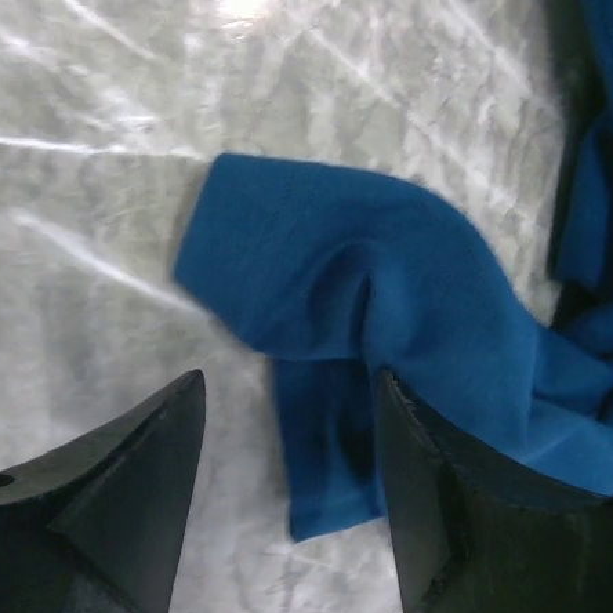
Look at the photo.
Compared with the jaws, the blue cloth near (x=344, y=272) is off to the right.
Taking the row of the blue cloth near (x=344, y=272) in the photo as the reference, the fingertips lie below it.
